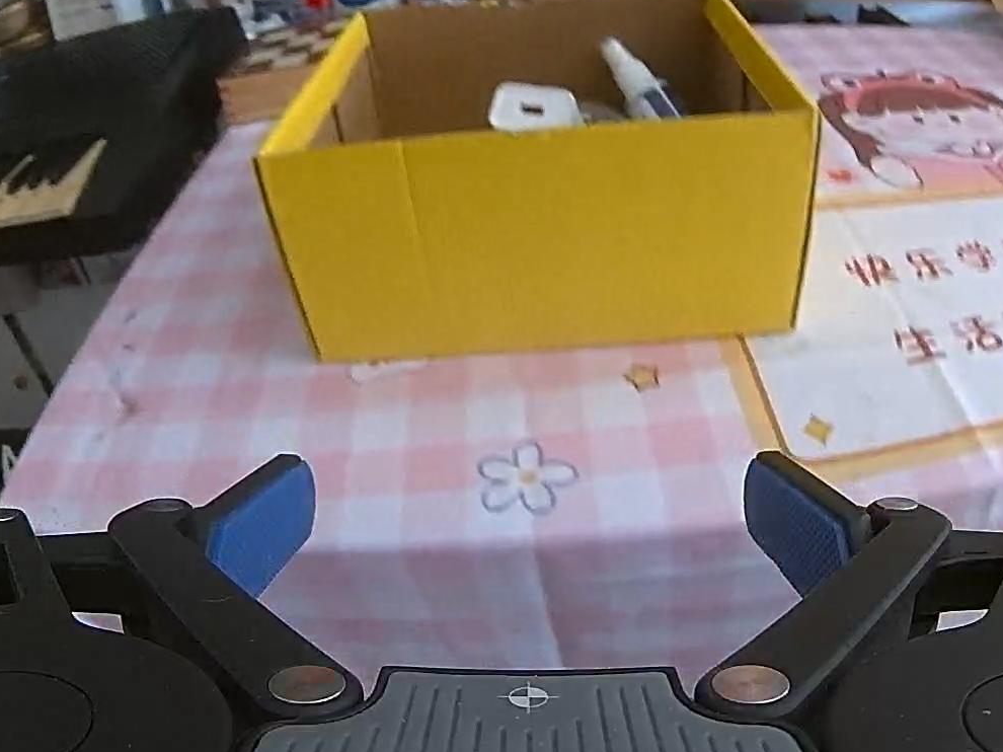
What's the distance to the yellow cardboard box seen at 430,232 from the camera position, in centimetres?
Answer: Approx. 31.8 cm.
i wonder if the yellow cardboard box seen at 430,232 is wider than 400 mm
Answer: No.
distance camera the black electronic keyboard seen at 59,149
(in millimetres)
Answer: Approx. 595 mm.
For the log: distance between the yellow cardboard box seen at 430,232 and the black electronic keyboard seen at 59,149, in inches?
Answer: Approx. 19.4 in.
